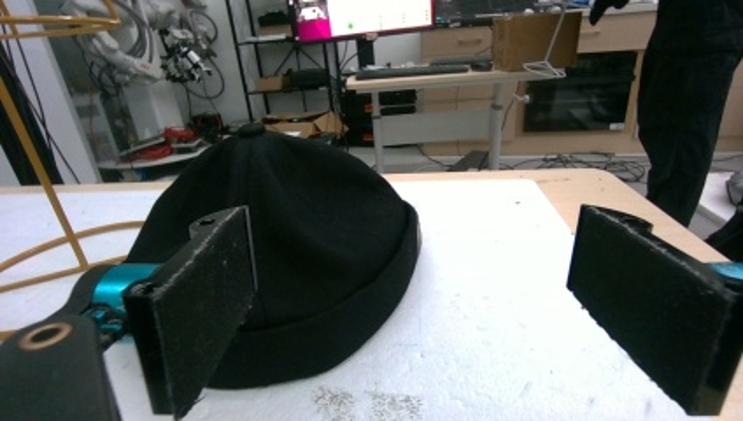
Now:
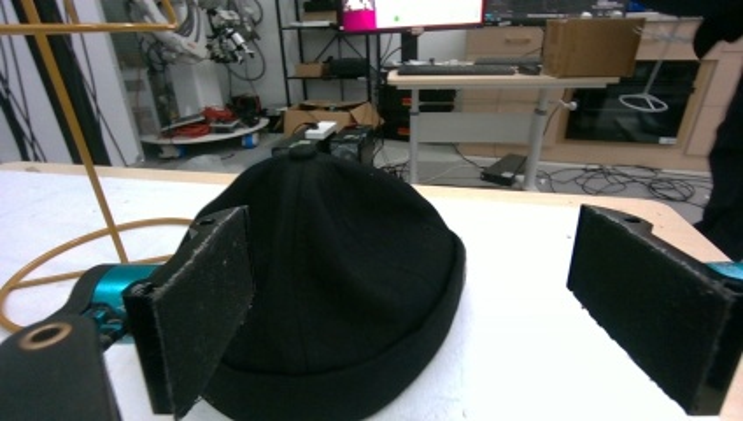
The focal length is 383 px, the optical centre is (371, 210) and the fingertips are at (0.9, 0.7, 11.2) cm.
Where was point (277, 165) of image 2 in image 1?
[228, 143]
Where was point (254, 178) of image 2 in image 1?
[206, 158]
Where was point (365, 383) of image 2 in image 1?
[324, 332]
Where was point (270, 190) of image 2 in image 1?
[221, 167]
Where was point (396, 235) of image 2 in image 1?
[350, 205]
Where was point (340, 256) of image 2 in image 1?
[293, 219]
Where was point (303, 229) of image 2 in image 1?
[255, 197]
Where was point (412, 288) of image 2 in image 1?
[366, 247]
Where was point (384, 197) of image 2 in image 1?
[335, 169]
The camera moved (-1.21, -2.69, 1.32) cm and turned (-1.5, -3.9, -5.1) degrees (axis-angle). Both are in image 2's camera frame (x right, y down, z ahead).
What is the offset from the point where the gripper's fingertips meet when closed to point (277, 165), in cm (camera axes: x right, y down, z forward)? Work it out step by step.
Match in image 1: (228, 143)
Lens distortion: small
Corrected for the turn = (228, 143) rotated by (1.5, 3.9, 5.1) degrees = (263, 123)
Shift in y = 123 - 165 = -42 px
Pixels from centre = 123 - 210 = -87 px
Depth = (focal length · move down - pixels from centre · move ahead) / shift = (383 · (-2.69) - (-87) · 1.32) / (-42) = (-1030.27 - (-114.84)) / (-42) = -915.43 / (-42) = 21.8 cm
Right of the camera = (x - centre x) · depth / focal length = (277 - 371) · 21.8 / 383 = -5.4 cm
Down from the camera = (y - centre y) · depth / focal length = (165 - 210) · 21.8 / 383 = -2.6 cm
From the fingertips = (right, down, depth) - fingertips = (-5.4, -2.6, 21.8) - (0.9, 0.7, 11.2) = (-6.3, -3.3, 10.6) cm
Would the fingertips close on that exact spot? no
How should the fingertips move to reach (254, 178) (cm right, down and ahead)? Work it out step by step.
Match in image 1: (206, 158)
Lens distortion: small
Corrected for the turn = (206, 158) rotated by (1.5, 3.9, 5.1) degrees = (241, 136)
Shift in y = 136 - 178 = -42 px
Pixels from centre = 136 - 210 = -74 px
Depth = (focal length · move down - pixels from centre · move ahead) / shift = (383 · (-2.69) - (-74) · 1.32) / (-42) = (-1030.27 - (-97.68)) / (-42) = -932.59 / (-42) = 22.2 cm
Right of the camera = (x - centre x) · depth / focal length = (254 - 371) · 22.2 / 383 = -6.8 cm
Down from the camera = (y - centre y) · depth / focal length = (178 - 210) · 22.2 / 383 = -1.9 cm
From the fingertips = (right, down, depth) - fingertips = (-6.8, -1.9, 22.2) - (0.9, 0.7, 11.2) = (-7.7, -2.6, 11.0) cm
Would the fingertips close on that exact spot? no
